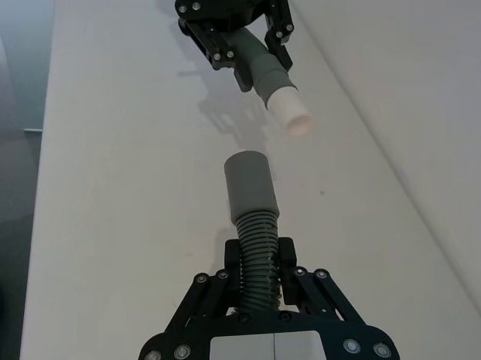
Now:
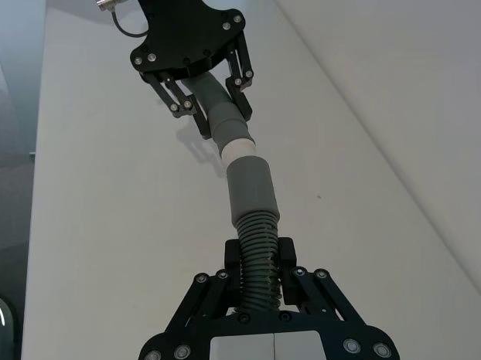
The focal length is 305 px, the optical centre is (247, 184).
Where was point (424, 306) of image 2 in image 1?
[418, 303]
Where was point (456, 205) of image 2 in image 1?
[455, 209]
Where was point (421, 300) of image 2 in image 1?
[416, 297]
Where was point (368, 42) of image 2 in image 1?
[381, 40]
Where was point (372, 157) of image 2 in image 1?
[376, 156]
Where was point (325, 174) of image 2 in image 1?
[330, 168]
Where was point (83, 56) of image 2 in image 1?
[94, 29]
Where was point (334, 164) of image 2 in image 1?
[339, 159]
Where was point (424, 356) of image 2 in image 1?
[415, 351]
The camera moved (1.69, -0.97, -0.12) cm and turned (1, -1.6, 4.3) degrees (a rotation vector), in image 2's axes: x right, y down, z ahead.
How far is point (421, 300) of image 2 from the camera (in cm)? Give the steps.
Match in image 1: (416, 297)
Lens distortion: small
Without the rotation = (416, 297) rotated by (-1, 1.6, -4.3) degrees = (437, 291)
Disparity in x = 437 - 421 = 16 px
Pixels from centre = 437 - 247 = 190 px
Depth = (focal length * move right - pixels from centre * move ahead) / disparity = (305 * 1.69 - 190 * (-0.12)) / 16 = (515.45 - (-22.8)) / 16 = 538.25 / 16 = 33.6 cm
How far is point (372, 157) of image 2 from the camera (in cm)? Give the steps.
Match in image 1: (376, 156)
Lens distortion: small
Without the rotation = (376, 156) rotated by (-1, 1.6, -4.3) degrees = (384, 151)
Disparity in x = 384 - 372 = 12 px
Pixels from centre = 384 - 247 = 137 px
Depth = (focal length * move right - pixels from centre * move ahead) / disparity = (305 * 1.69 - 137 * (-0.12)) / 12 = (515.45 - (-16.44)) / 12 = 531.89 / 12 = 44.3 cm
